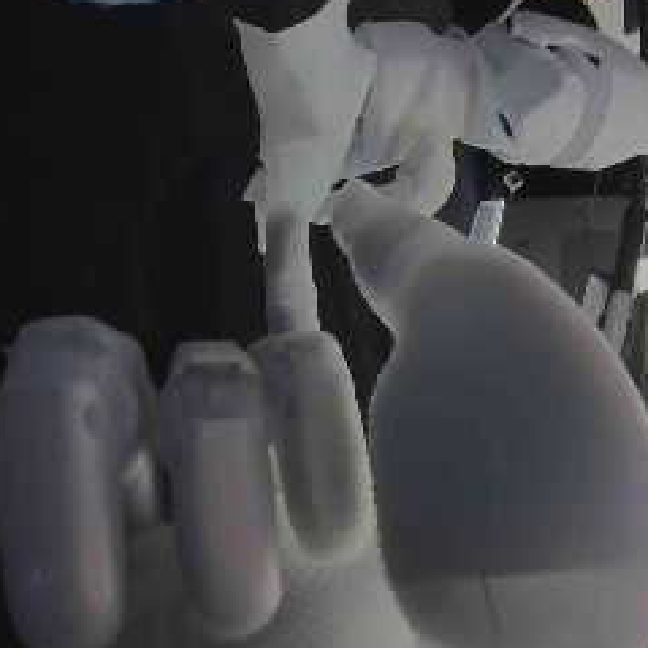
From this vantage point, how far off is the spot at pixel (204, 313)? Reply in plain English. From where the picture was taken, the spot at pixel (204, 313) is about 76.7 cm away.
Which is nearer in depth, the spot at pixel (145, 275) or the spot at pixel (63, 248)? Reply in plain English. Comparing how far the spot at pixel (145, 275) and the spot at pixel (63, 248) are from the camera, the nearer is the spot at pixel (63, 248).
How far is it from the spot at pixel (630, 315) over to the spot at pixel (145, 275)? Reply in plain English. As the crow flies, the spot at pixel (630, 315) to the spot at pixel (145, 275) is 86.7 cm.
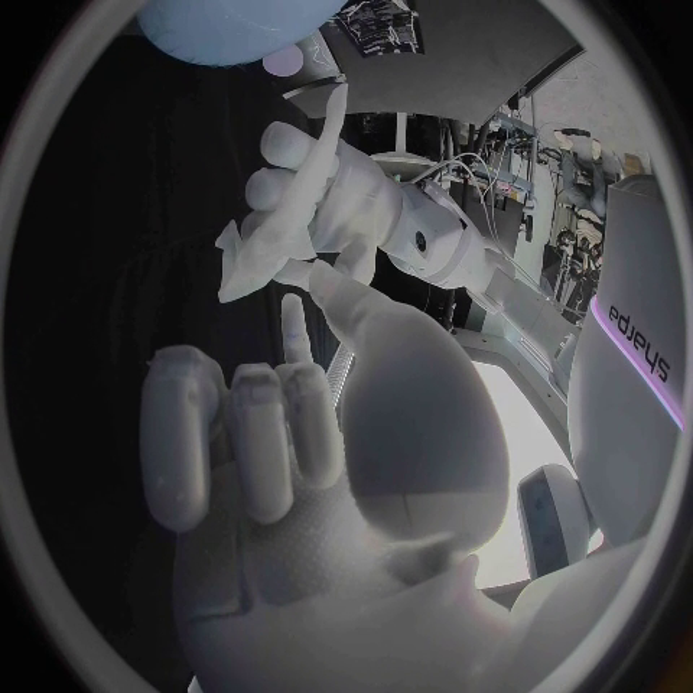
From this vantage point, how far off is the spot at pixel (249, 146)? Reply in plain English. From where the picture was taken, the spot at pixel (249, 146) is about 60.8 cm away.
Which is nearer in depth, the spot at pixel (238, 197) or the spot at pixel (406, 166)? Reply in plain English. Comparing how far the spot at pixel (238, 197) and the spot at pixel (406, 166) are from the camera, the nearer is the spot at pixel (238, 197).
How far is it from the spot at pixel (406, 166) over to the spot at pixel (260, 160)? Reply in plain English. As the crow flies, the spot at pixel (406, 166) to the spot at pixel (260, 160) is 111.9 cm.
